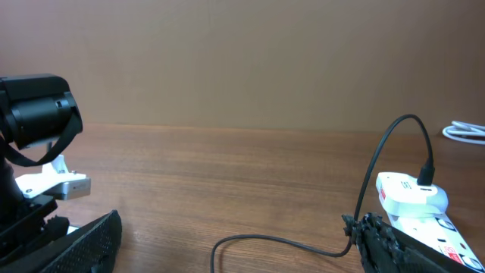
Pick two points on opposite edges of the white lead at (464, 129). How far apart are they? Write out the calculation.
Physical size ≈ 4.4 cm
Endpoints: (462, 142), (466, 122)
Size in pixels = sqrt((466 - 462)^2 + (142 - 122)^2) = 20 px
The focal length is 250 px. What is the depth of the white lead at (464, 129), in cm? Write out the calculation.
Distance from the camera = focal length * physical size / size in pixels = 250 * 4.4 / 20 = 55.0 cm
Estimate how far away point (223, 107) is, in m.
0.649
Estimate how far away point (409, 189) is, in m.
0.304
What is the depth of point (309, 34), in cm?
53.4
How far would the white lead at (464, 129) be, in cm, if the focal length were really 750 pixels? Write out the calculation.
Distance from the camera = focal length * physical size / size in pixels = 750 * 4.4 / 20 = 165.0 cm
